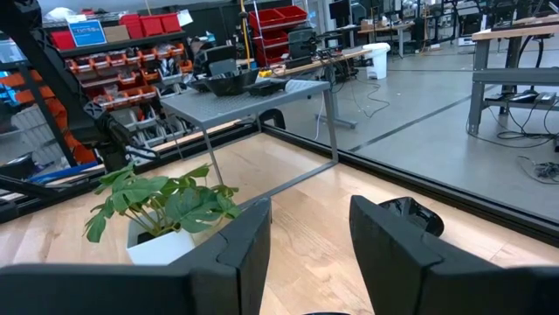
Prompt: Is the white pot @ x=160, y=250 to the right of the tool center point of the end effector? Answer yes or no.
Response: No

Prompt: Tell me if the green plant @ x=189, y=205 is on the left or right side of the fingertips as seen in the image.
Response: Left

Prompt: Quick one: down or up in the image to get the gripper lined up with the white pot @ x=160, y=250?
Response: Down

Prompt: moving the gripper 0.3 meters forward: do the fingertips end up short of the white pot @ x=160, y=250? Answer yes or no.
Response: No

